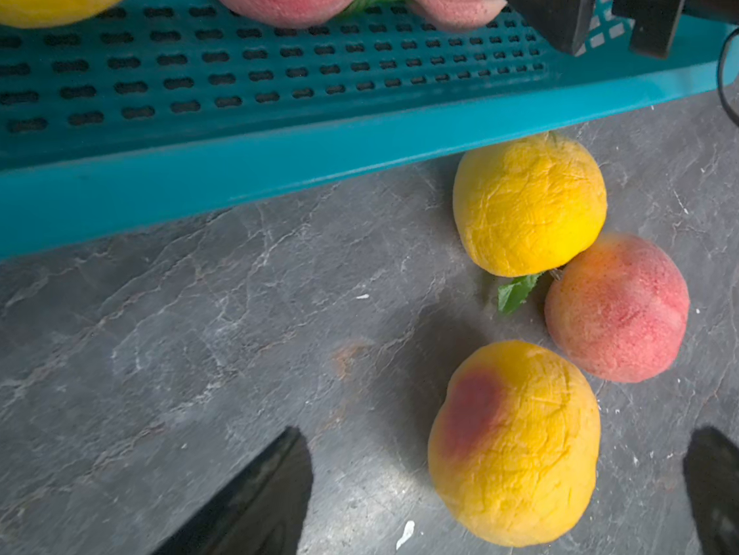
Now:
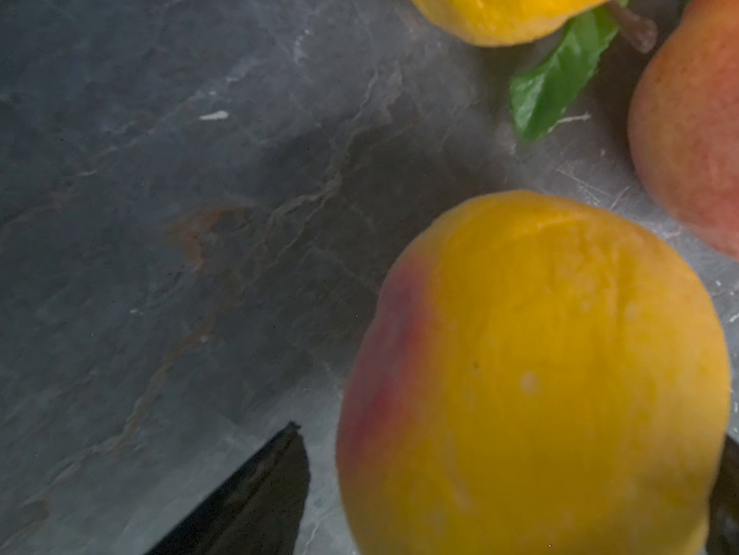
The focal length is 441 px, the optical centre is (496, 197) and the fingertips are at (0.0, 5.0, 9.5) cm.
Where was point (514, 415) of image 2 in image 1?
[540, 421]
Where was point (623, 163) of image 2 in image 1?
[541, 326]
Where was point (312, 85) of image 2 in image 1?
[407, 282]
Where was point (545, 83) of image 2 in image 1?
[513, 287]
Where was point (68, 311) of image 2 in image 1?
[276, 401]
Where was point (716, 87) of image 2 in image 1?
[585, 299]
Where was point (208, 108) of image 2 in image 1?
[360, 292]
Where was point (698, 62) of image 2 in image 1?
[578, 287]
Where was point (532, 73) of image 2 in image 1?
[509, 284]
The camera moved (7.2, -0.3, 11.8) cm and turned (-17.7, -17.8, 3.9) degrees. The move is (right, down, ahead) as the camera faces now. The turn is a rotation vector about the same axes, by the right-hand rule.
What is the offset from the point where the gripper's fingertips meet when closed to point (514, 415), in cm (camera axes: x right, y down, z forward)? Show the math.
In image 1: (540, 421)
Lens distortion: small
Corrected for the turn = (540, 421) rotated by (17.7, 17.8, -3.9) degrees = (687, 271)
Disparity in x = 687 - 514 = 173 px
Pixels from centre = 687 - 496 = 191 px
Depth = (focal length * move right - pixels from centre * move ahead) / disparity = (441 * 7.2 - 191 * 11.8) / 173 = (3175.2 - 2253.8) / 173 = 921.4 / 173 = 5.3 cm
Right of the camera: about 0.2 cm
Down from the camera: about 2.5 cm
Offset = (right, down, depth) - fingertips = (0.2, 2.5, 5.3) - (0.0, 5.0, 9.5) = (0.2, -2.5, -4.2) cm
If I closed now, would that point be between the fingertips? no
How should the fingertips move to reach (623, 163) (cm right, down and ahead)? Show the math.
In image 1: (541, 326)
Lens distortion: small
Corrected for the turn = (541, 326) rotated by (17.7, 17.8, -3.9) degrees = (689, 182)
Disparity in x = 689 - 623 = 66 px
Pixels from centre = 689 - 496 = 193 px
Depth = (focal length * move right - pixels from centre * move ahead) / disparity = (441 * 7.2 - 193 * 11.8) / 66 = (3175.2 - 2277.4) / 66 = 897.8 / 66 = 13.6 cm
Right of the camera = (x - centre x) * depth / focal length = (623 - 496) * 13.6 / 441 = 3.9 cm
Down from the camera = (y - centre y) * depth / focal length = (163 - 197) * 13.6 / 441 = -1.0 cm
Offset = (right, down, depth) - fingertips = (3.9, -1.0, 13.6) - (0.0, 5.0, 9.5) = (3.9, -6.0, 4.1) cm
If I closed now, would that point be between the fingertips? no
